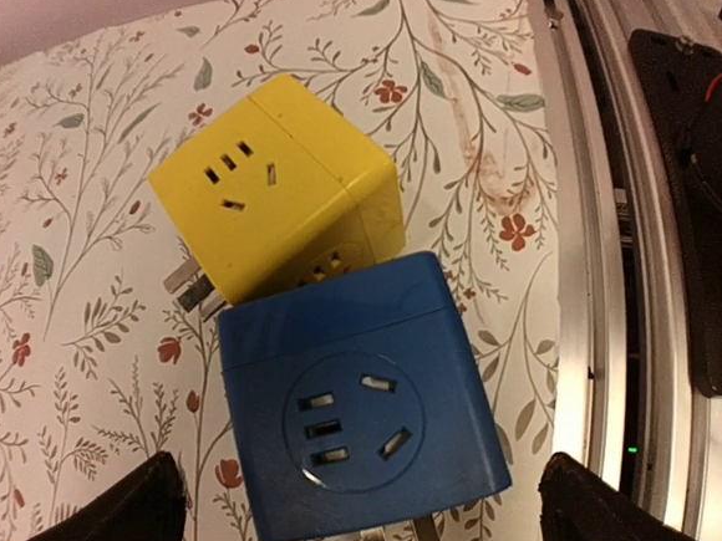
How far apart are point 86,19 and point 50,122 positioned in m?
0.204

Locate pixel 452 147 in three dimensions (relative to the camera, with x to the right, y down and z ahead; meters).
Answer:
(0.040, -0.054, 0.178)

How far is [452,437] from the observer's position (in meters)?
0.083

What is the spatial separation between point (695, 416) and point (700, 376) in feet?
0.052

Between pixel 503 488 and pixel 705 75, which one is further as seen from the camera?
pixel 705 75

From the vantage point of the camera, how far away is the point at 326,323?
0.096 meters

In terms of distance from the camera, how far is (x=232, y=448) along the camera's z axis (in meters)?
0.146

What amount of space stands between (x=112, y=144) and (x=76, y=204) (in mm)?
42

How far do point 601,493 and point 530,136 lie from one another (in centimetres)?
15.1

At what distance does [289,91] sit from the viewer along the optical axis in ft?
0.411

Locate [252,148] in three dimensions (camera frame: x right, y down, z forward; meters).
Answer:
(-0.032, -0.036, 0.118)

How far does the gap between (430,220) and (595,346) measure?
0.087 m

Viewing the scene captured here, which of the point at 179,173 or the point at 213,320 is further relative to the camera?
the point at 213,320

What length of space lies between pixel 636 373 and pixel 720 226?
0.073 m

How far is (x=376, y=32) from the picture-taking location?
214mm

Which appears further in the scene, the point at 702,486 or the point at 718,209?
the point at 718,209

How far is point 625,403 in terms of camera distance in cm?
14.5

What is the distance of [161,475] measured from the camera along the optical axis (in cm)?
8.3

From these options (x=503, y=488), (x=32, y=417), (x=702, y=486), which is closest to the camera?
(x=503, y=488)

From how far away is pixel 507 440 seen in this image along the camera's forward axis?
13.3 cm

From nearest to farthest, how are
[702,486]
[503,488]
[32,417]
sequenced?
[503,488]
[702,486]
[32,417]

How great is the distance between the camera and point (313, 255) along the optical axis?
112mm

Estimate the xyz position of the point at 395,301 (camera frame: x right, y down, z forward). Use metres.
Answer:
(0.008, 0.007, 0.095)
